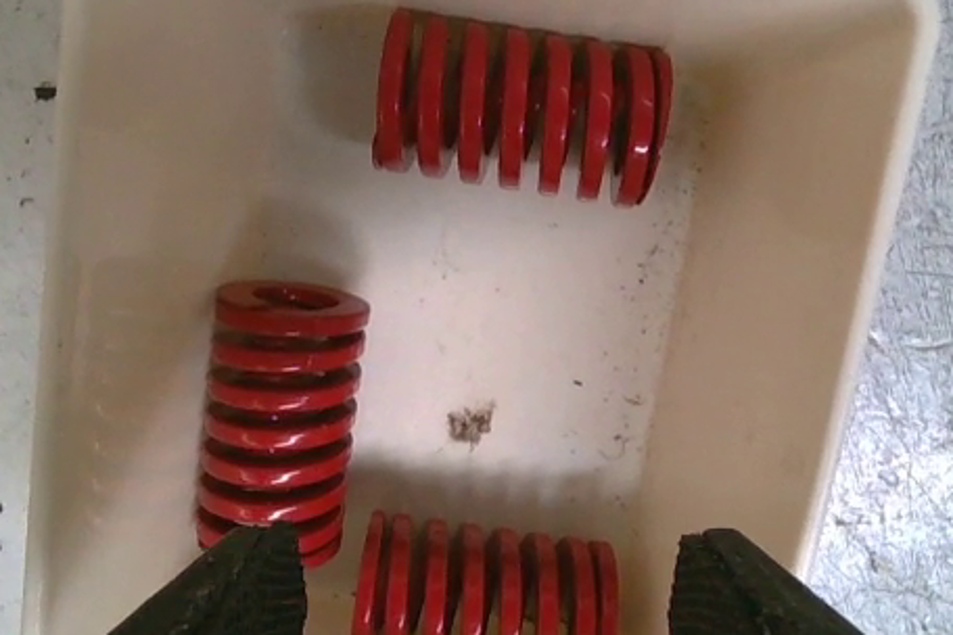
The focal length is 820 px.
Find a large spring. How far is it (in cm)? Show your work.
Location: (469, 90)
Opposite edges: (379, 87), (666, 131)
Apparent span = sqrt((666 - 379)**2 + (131 - 87)**2) = 290 px
Real span ~ 5.1 cm
Depth = focal length * real span / apparent span = 820 * 5.1 / 290 = 14.4 cm
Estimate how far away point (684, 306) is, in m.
0.171
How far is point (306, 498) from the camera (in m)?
0.155
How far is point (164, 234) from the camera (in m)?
0.133
